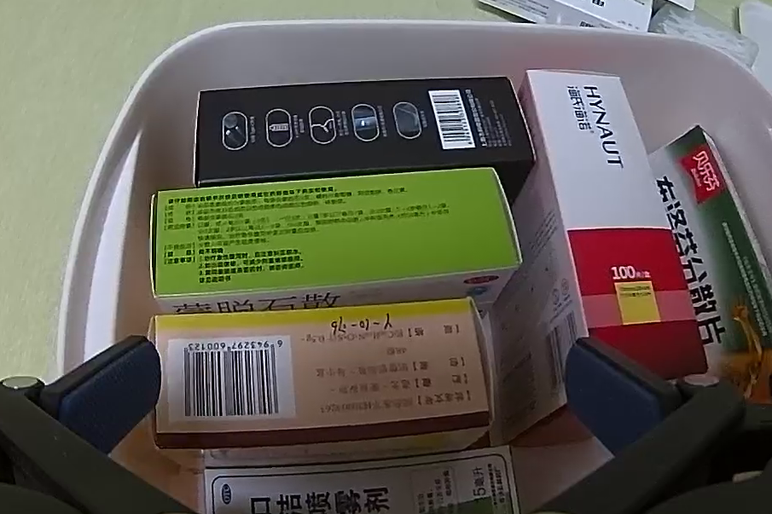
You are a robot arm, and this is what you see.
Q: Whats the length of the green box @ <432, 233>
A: 11.8 centimetres
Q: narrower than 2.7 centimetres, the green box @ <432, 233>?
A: no
